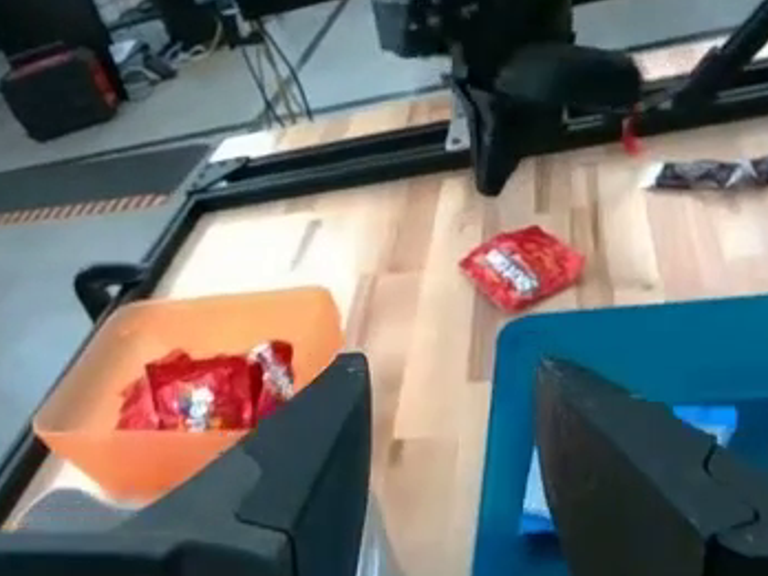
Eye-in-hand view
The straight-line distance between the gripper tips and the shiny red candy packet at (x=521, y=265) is 0.433 m.
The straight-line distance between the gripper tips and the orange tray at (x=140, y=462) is 0.374 m.
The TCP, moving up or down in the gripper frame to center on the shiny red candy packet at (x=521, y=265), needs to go 0.132 m down.
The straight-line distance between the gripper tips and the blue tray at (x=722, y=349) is 0.322 m.
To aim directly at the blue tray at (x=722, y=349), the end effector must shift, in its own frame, down.
